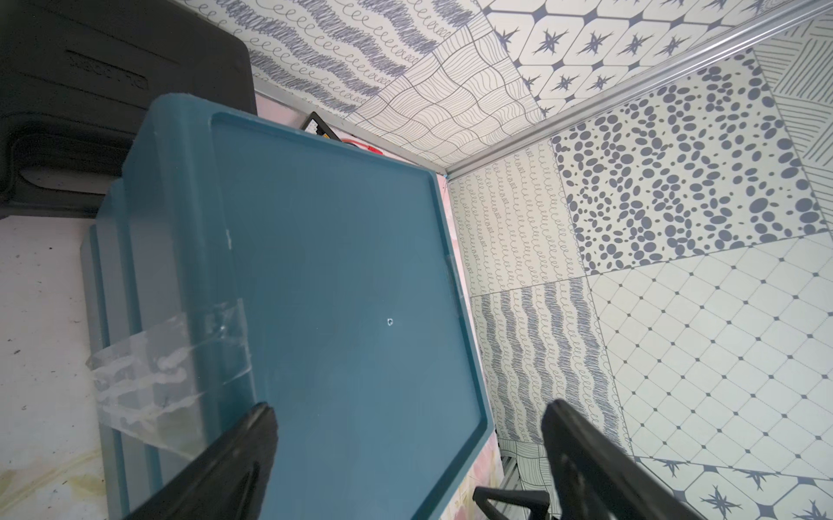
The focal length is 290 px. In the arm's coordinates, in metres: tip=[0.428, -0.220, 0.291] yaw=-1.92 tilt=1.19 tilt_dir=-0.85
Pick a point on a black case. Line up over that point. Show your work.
Black case: at (91, 58)
Where the gripper would land: (325, 419)
Gap right in the image ≈ -0.136 m
Gap up in the image ≈ 0.218 m
Image right, in the arm's axes = (cos(yaw), sin(yaw)) = (cos(-1.92), sin(-1.92)) = (-0.342, -0.940)
Image up, in the arm's axes = (-sin(yaw), cos(yaw)) = (0.940, -0.342)
Move = gap right × image right + gap up × image up = -0.136 × (-0.342, -0.940) + 0.218 × (0.940, -0.342) = (0.251, 0.053) m
Goal = tip + move = (0.428, -0.220) + (0.251, 0.053) = (0.679, -0.167) m
Distance to move = √(0.251² + 0.053²) = 0.257 m
Lined up before moving (within 0.02 m)? 0.257 ≥ 0.02, so no
